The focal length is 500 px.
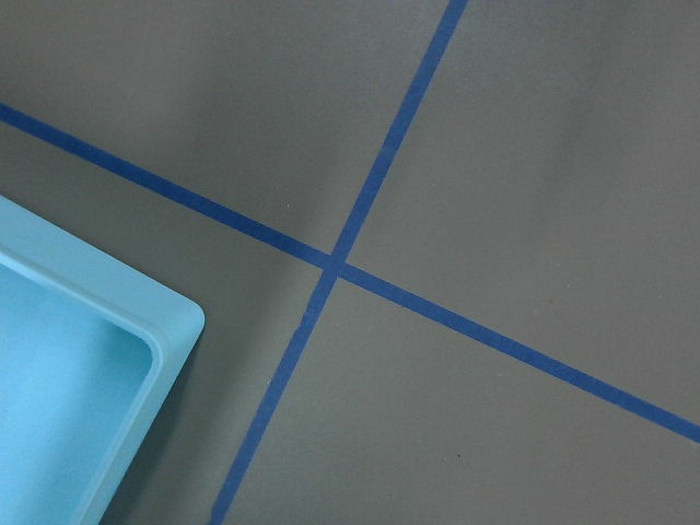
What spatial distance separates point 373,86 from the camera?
12.45 inches

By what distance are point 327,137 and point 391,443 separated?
202 mm

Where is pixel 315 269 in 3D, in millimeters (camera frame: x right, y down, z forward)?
(-22, 6, 324)

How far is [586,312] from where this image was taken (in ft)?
1.063

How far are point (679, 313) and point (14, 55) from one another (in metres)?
0.455

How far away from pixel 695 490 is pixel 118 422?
38.1 cm

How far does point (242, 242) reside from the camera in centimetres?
32.3

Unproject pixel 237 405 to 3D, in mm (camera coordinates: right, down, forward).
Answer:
(-73, 94, 330)

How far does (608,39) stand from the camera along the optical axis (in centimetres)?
31.3

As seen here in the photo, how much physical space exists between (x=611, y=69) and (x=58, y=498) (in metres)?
0.450

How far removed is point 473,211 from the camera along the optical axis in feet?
1.051

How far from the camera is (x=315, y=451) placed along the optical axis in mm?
331

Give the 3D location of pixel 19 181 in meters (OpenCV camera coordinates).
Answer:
(-0.212, -0.051, 0.321)

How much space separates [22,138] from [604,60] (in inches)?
14.57

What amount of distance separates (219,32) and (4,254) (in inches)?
7.15

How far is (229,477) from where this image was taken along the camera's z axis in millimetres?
333

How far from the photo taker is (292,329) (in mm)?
326

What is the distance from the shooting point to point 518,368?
327 mm
